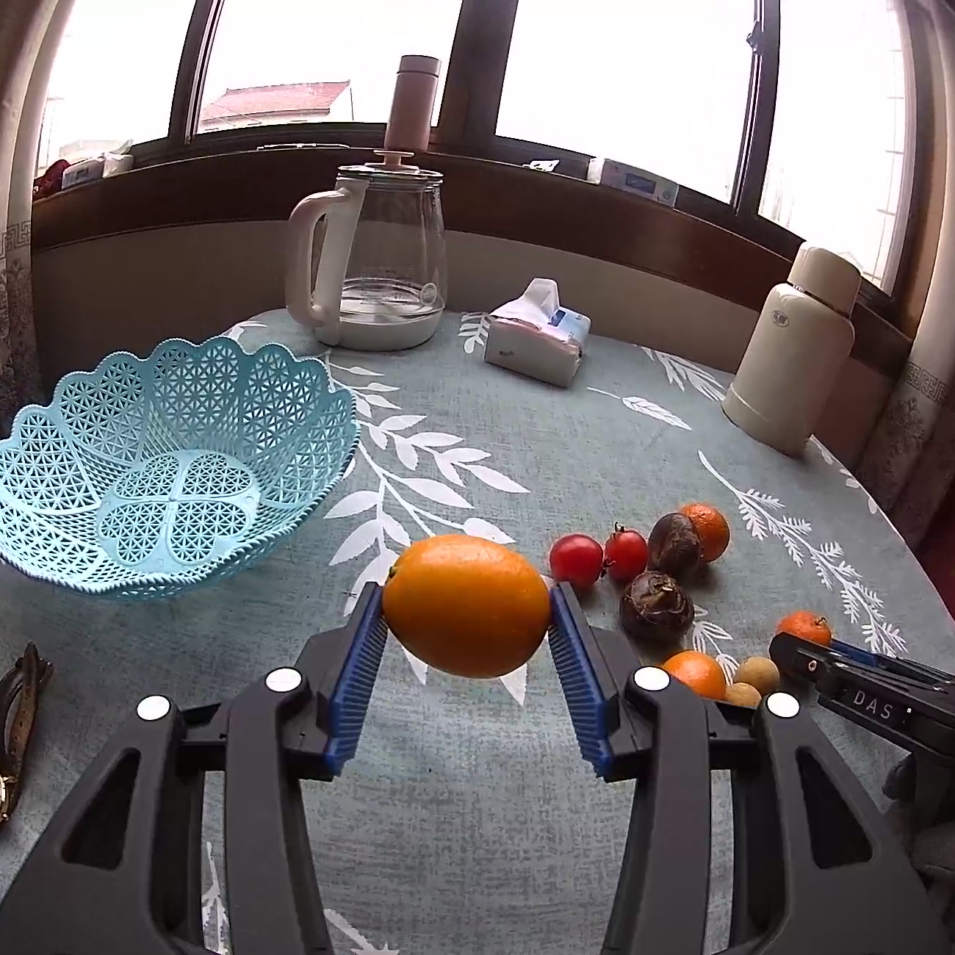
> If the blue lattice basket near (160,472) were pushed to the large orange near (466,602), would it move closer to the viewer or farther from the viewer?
closer
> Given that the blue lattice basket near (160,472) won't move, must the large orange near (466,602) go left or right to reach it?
left
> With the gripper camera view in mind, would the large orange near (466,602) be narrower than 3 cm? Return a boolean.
False
